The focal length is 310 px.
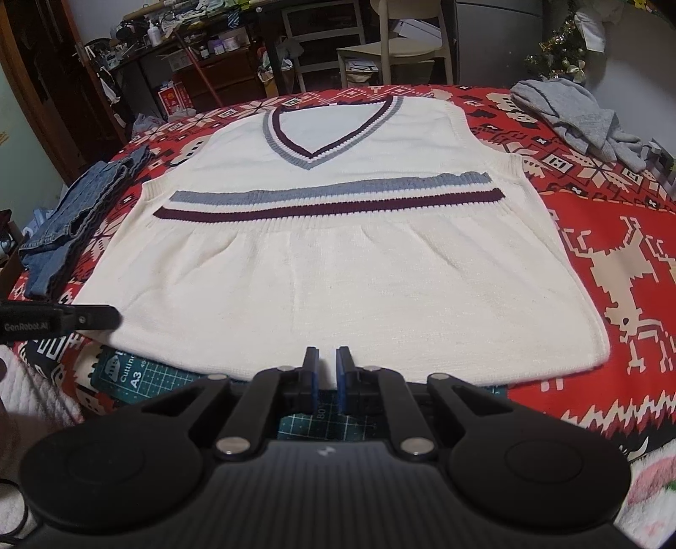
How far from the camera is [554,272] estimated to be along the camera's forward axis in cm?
17.6

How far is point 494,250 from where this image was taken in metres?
0.199

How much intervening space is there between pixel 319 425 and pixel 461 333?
96mm

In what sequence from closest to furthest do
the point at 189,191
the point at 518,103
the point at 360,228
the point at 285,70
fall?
the point at 360,228 → the point at 189,191 → the point at 518,103 → the point at 285,70

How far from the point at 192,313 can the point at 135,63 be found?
2.550 metres

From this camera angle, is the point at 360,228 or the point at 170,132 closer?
the point at 360,228

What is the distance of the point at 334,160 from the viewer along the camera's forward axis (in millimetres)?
311

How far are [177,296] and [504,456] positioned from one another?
0.239 metres

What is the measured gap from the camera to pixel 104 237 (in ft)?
1.083

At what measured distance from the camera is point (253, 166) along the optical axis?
1.094 feet

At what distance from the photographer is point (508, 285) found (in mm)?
180

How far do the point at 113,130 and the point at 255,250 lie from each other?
2.182m

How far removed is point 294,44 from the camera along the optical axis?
4.728 ft

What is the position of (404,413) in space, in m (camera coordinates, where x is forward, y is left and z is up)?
(0.067, -0.018, -0.031)

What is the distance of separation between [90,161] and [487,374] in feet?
10.332

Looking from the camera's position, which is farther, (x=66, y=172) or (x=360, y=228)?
(x=66, y=172)

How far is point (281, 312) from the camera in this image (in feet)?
0.669

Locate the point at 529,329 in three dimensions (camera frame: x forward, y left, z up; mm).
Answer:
(159, -122, -30)

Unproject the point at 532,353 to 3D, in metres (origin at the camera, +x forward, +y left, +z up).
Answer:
(0.151, -0.120, -0.043)

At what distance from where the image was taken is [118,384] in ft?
0.639

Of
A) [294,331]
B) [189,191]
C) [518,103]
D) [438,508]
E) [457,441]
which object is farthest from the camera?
[518,103]

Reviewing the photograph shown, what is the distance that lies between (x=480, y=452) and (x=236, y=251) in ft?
0.752

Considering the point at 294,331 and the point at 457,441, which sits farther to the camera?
the point at 294,331
